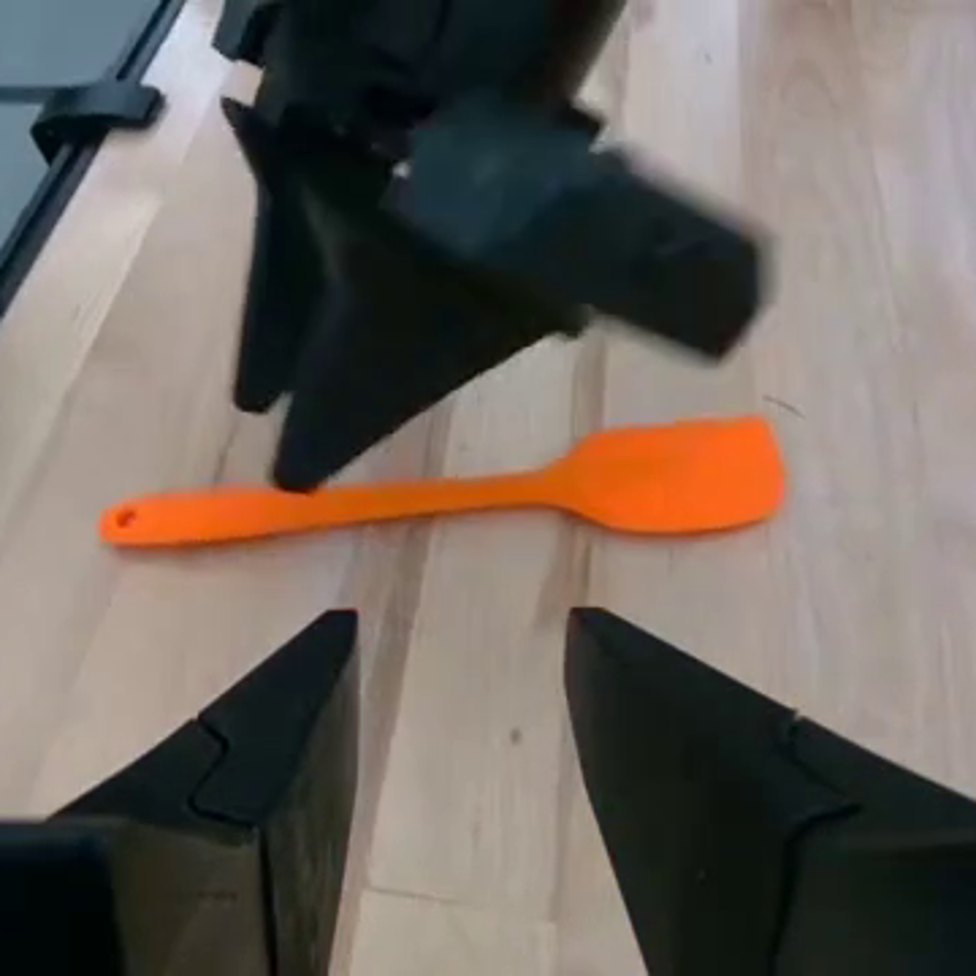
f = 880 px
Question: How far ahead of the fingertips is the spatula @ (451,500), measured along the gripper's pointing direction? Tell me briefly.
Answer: Approx. 155 millimetres.

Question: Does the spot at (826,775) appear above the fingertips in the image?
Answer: No.

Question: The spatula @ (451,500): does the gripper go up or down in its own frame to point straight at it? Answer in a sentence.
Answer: Go down.

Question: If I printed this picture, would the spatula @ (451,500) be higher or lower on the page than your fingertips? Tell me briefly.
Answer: The spatula @ (451,500) is higher in the picture.

